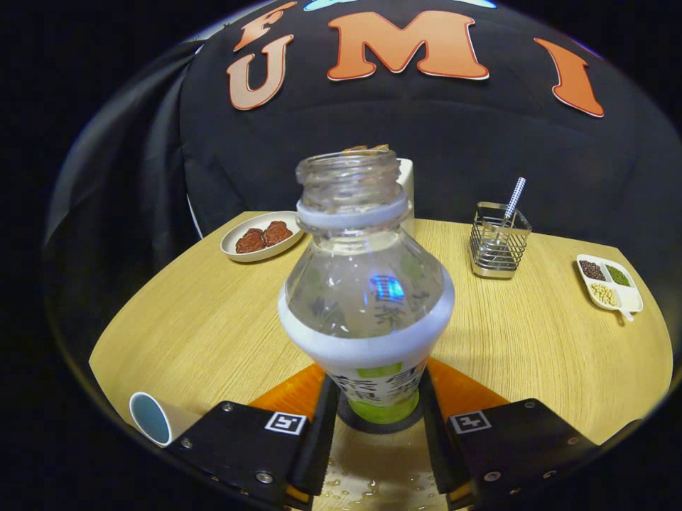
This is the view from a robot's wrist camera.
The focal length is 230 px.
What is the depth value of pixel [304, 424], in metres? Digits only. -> 0.07
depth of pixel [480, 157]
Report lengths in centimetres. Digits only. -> 37
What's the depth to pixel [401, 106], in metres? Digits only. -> 0.38
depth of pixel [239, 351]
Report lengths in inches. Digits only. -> 10
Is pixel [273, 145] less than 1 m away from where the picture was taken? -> yes
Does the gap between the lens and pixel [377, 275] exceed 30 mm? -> yes
